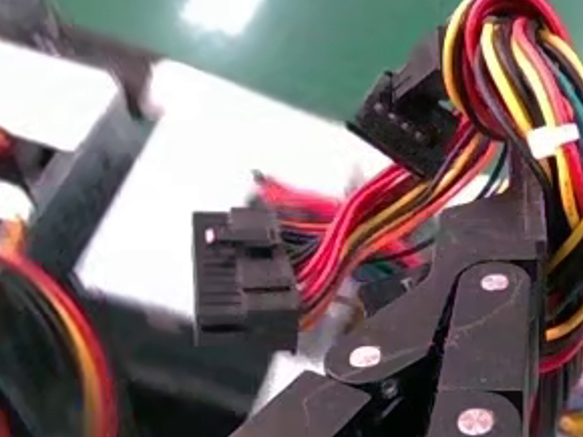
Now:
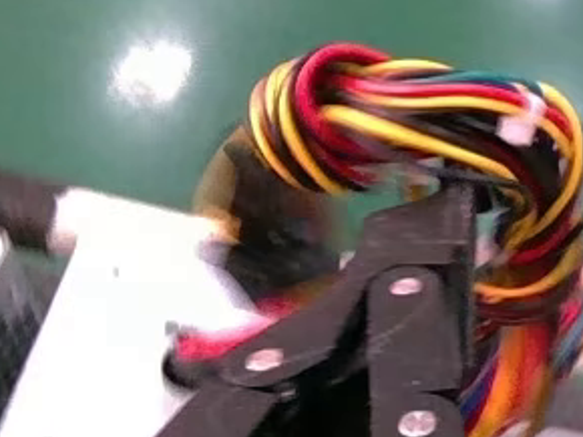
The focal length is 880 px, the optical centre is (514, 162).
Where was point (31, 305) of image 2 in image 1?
[131, 147]
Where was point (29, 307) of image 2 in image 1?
[130, 148]
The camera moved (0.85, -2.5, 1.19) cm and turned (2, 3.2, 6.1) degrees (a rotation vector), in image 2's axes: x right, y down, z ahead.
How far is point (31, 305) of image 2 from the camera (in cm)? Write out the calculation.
Match in image 1: (131, 147)
Lens distortion: small
Corrected for the turn = (131, 147) rotated by (-2, -3.2, -6.1) degrees = (73, 222)
Parallax in y = 222 - 305 = -83 px
Pixels from centre = 222 - 162 = 60 px
Depth = (focal length × move down - pixels from centre × move ahead) / parallax = (880 × (-2.5) - 60 × 1.19) / (-83) = (-2200 - 71.4) / (-83) = -2271.4 / (-83) = 27.4 cm
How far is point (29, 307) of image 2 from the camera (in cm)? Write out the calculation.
Match in image 1: (130, 148)
Lens distortion: small
Corrected for the turn = (130, 148) rotated by (-2, -3.2, -6.1) degrees = (72, 223)
Parallax in y = 223 - 307 = -84 px
Pixels from centre = 223 - 162 = 61 px
Depth = (focal length × move down - pixels from centre × move ahead) / parallax = (880 × (-2.5) - 61 × 1.19) / (-84) = (-2200 - 72.59) / (-84) = -2272.59 / (-84) = 27.1 cm
